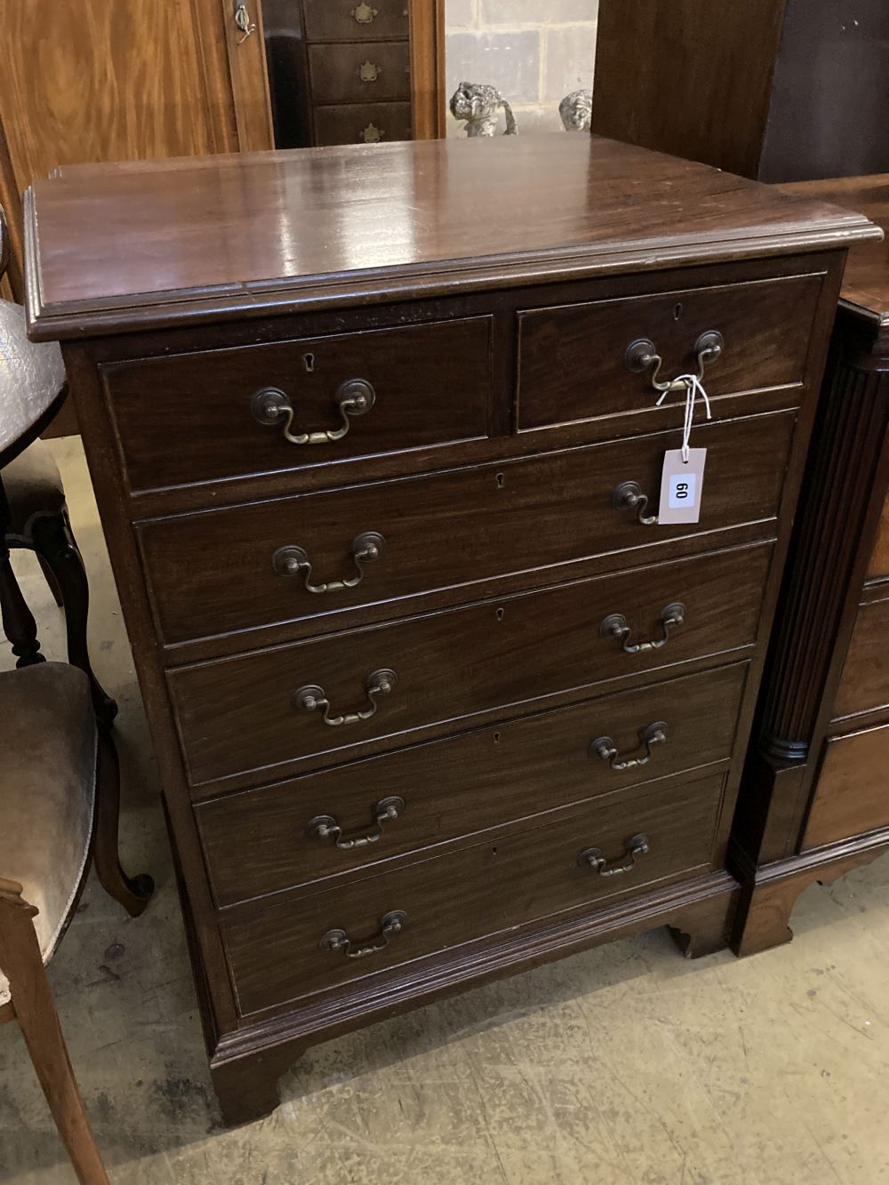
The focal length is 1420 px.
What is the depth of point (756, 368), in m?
1.356
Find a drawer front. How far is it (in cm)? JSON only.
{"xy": [441, 526], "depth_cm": 132.9}
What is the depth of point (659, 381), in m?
1.322
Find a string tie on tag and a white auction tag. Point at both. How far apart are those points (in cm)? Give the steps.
String tie on tag: at (690, 403), depth ≈ 134.2 cm
White auction tag: at (682, 486), depth ≈ 139.2 cm
Difference across the image ≈ 7.5 cm
Depth difference = 139.2 − 134.2 = 5.0 cm
Straight-line distance = √(difference across the image² + depth difference²) = √(7.5² + 5.0²) = 9.0 cm
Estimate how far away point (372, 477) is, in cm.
127.6
